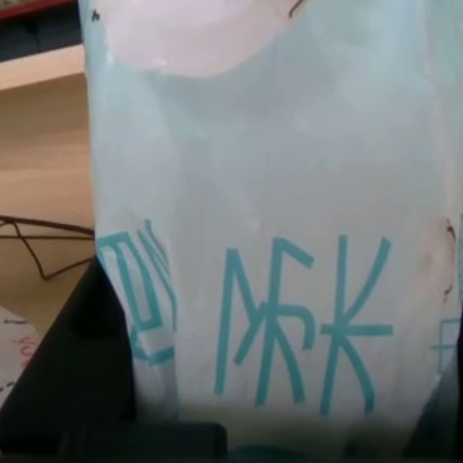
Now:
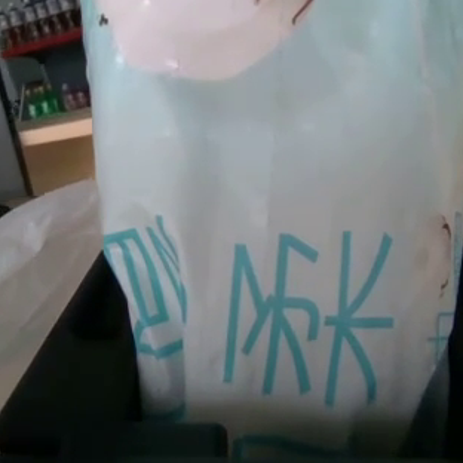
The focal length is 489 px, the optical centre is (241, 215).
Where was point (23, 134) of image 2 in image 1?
out of view
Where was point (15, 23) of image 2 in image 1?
out of view
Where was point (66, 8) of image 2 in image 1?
out of view
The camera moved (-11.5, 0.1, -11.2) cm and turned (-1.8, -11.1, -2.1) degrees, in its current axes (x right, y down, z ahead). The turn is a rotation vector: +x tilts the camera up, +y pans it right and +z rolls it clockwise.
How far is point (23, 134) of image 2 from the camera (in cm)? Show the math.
Match in image 1: out of view, so can't triangulate
Depth by eye ≈ 61.3 cm
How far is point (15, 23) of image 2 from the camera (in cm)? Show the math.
Match in image 1: out of view, so can't triangulate
Depth by eye ≈ 239.8 cm
